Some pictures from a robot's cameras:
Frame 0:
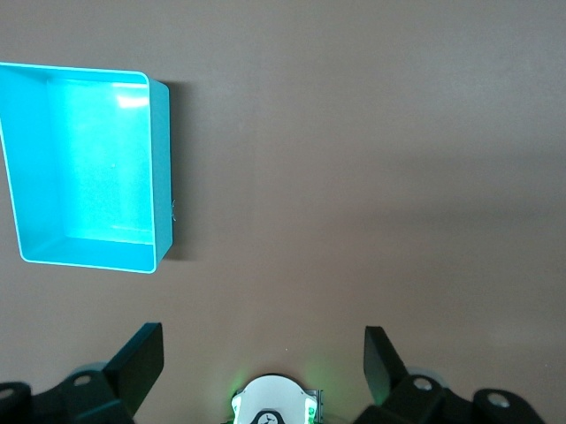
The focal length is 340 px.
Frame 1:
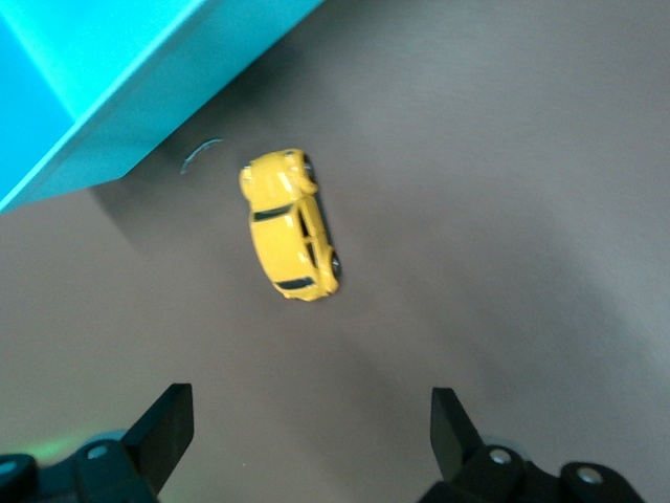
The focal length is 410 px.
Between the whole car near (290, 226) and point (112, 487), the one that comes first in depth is point (112, 487).
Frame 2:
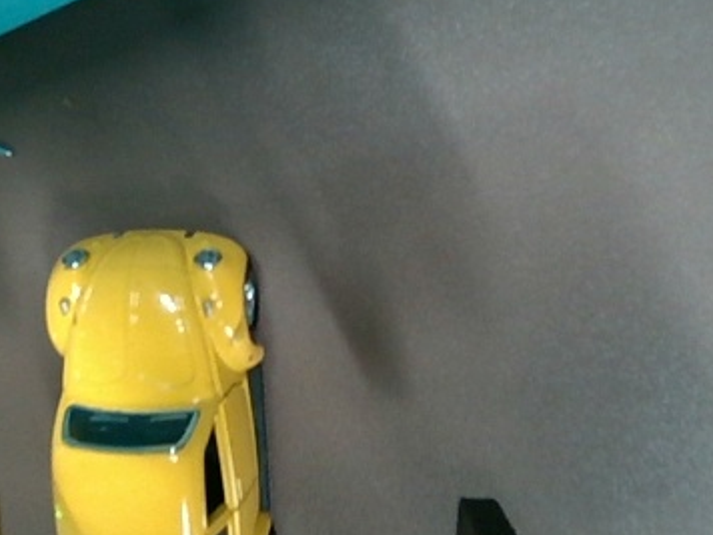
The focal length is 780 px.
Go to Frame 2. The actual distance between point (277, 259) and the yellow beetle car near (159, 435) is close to 5 centimetres.
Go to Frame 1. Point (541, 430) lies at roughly 29 centimetres from the camera.
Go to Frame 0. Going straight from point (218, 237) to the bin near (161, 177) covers 16 centimetres.
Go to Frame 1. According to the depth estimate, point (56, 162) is 21 centimetres from the camera.
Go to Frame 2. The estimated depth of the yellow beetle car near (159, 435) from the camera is 16 centimetres.
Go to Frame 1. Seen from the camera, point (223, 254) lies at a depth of 32 centimetres.
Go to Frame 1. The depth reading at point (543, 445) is 30 centimetres.
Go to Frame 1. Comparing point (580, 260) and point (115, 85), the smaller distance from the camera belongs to point (115, 85).
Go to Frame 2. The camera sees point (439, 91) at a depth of 17 centimetres.
